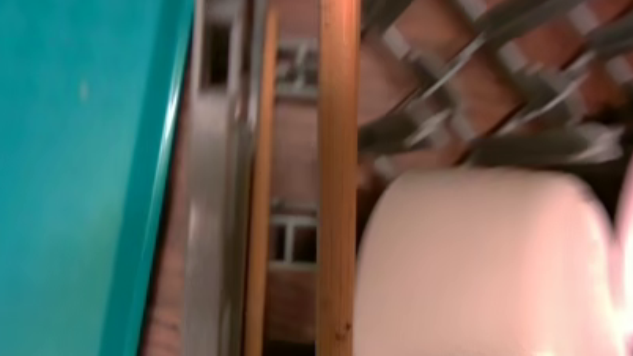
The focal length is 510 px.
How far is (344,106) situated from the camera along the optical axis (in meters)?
0.09

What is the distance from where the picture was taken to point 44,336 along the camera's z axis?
21.0 cm

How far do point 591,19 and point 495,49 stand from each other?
1.79 inches

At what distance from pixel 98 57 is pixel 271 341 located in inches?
5.42

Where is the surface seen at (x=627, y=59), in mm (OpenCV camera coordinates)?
(144, -55, 236)

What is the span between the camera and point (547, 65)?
0.765 feet

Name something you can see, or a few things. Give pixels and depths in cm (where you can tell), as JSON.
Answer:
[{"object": "thin wooden chopstick", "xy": [336, 174]}, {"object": "white cup", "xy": [477, 330], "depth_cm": 11.4}]

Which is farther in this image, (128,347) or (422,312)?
(128,347)

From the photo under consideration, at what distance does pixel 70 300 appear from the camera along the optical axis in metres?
0.21

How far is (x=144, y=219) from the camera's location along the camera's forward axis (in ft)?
0.69

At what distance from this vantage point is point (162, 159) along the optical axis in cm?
21.2

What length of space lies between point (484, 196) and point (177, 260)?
13.7 centimetres

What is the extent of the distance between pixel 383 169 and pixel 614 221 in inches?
3.57

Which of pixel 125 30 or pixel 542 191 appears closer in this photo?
pixel 542 191

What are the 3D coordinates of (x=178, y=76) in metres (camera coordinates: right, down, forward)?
(-0.056, -0.041, 0.213)

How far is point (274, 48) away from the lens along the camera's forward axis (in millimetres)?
206

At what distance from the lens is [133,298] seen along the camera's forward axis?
211 millimetres
